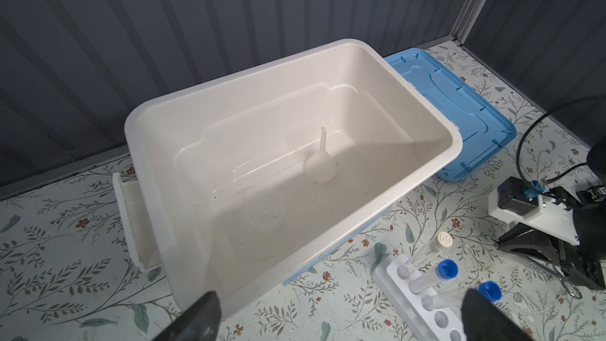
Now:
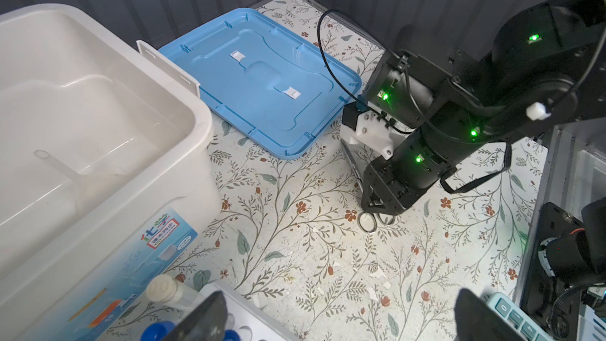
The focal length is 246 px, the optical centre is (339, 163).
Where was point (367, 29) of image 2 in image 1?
[516, 84]
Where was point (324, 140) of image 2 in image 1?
[477, 173]
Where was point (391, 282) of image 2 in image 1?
[534, 318]
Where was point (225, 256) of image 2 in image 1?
[396, 239]
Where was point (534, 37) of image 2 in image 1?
moved
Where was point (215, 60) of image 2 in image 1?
hidden
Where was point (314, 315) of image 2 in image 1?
hidden
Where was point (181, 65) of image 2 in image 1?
hidden
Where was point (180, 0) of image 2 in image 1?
[377, 36]
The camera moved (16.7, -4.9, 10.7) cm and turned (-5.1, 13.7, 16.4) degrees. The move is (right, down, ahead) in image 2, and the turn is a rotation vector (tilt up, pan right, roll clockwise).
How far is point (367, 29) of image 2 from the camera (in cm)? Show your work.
Match in image 1: (516, 84)
Lens distortion: small, but non-square pixels can throw off triangulation
Estimated depth ≈ 67.7 cm
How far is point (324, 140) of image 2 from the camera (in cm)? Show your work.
Match in image 1: (477, 173)
Lens distortion: small
With the camera's turn undone = (477, 173) rotated by (5.1, -13.7, -16.4) degrees = (403, 123)
Parallax in x = 403 - 324 = 79 px
Pixels from centre = 403 - 339 = 64 px
Depth = (focal length × move right - pixels from centre × move ahead) / parallax = (246 × 16.7 - 64 × 10.7) / 79 = (4108.2 - 684.8) / 79 = 3423.4 / 79 = 43.3 cm
